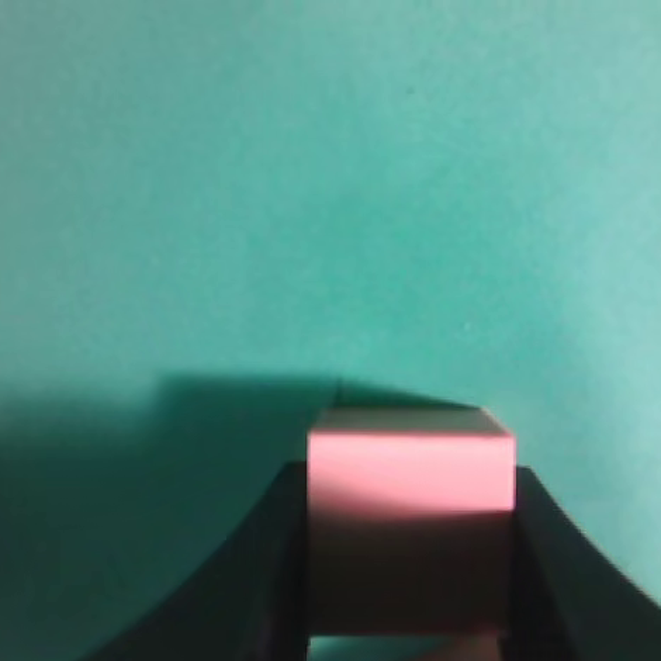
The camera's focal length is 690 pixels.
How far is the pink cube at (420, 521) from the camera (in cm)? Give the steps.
Real size ≈ 2.9 cm
Edge pixels: (310, 521), (511, 521)
Apparent size = 511 − 310 = 201 px
Distance = focal length × real size ÷ apparent size = 690 × 2.9 ÷ 201 = 10.0 cm
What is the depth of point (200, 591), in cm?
7.9
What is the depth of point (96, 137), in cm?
11.9
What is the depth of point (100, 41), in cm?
11.7
